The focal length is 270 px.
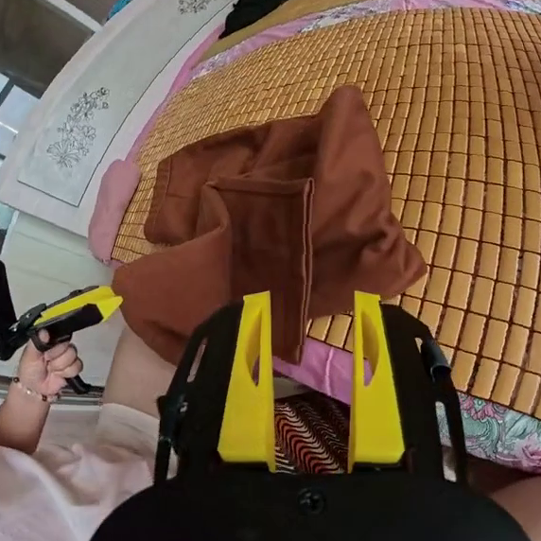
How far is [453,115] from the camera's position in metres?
0.27

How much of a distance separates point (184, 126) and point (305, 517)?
3.028 ft

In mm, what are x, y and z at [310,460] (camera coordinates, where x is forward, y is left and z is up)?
(368, -57, -312)

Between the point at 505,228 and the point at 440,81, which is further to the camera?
the point at 440,81

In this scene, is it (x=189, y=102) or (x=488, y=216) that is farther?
(x=189, y=102)

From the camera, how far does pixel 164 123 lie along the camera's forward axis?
0.92 meters

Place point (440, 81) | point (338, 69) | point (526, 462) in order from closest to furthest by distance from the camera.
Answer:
point (526, 462), point (440, 81), point (338, 69)

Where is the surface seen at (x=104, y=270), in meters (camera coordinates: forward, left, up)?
(1.284, 0.879, 0.018)

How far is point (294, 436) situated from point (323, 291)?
29.3cm

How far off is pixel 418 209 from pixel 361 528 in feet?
0.98

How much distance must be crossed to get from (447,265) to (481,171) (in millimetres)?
126

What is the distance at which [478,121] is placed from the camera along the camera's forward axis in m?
0.25

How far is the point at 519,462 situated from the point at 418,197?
1.018 ft

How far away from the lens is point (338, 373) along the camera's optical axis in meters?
0.27

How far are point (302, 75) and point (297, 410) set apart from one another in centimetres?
71.2

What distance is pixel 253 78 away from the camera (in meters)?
0.62

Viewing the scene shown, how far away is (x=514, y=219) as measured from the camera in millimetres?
196

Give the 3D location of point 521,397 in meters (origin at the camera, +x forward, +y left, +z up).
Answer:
(0.148, -0.220, -0.110)

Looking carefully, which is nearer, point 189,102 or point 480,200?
point 480,200

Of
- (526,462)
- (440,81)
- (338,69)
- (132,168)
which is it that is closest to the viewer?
(526,462)

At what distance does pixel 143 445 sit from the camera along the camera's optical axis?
11.48 inches

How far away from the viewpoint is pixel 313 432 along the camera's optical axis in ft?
1.43

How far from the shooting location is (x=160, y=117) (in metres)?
1.00
